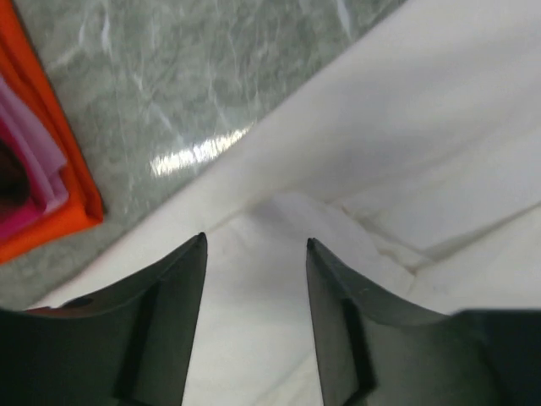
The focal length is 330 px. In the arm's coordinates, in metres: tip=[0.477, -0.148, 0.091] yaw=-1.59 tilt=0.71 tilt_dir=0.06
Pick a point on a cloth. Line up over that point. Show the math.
Cloth: pixel (81, 211)
Where the gripper would land: (268, 213)
Gap right in the image ~ -0.118 m
Gap up in the image ~ 0.002 m
Image right, in the arm's axes = (cos(yaw), sin(yaw)) = (cos(-1.59), sin(-1.59)) = (-0.019, -1.000)
Image up, in the arm's axes = (-sin(yaw), cos(yaw)) = (1.000, -0.019)
Move = gap right * image right + gap up * image up = -0.118 * (-0.019, -1.000) + 0.002 * (1.000, -0.019) = (0.004, 0.118) m
Target = tip + move = (0.477, -0.148) + (0.004, 0.118) = (0.481, -0.030) m
Length of the move = sqrt(0.004**2 + 0.118**2) = 0.118 m
Lined up before moving (within 0.02 m)? 0.118 >= 0.02, so no
